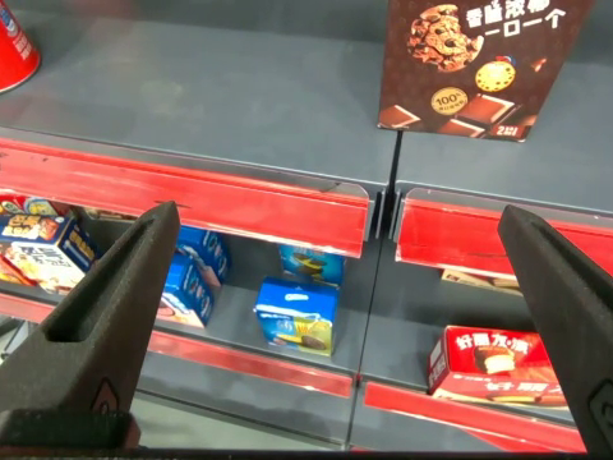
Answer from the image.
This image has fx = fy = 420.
### Does the gap between the lens and the point at [574, 31] exceed 13 inches?
(A) Yes (B) No
(B)

### From the point at [369, 122], how far is the point at [397, 320]?
(A) 3 inches (B) 5 inches (C) 9 inches (D) 17 inches
(D)

### Estimate depth: the point at [350, 349].
(A) 52 inches (B) 24 inches (C) 11 inches
(B)

### depth of the point at [50, 423]
(A) 2 inches (B) 4 inches (C) 7 inches
(A)

### Range to the point at [582, 207]?
(A) 14 inches (B) 9 inches
(B)

### How much further from the lens than the point at [369, 122] is the point at [397, 320]?
(A) 14 inches (B) 23 inches
(A)

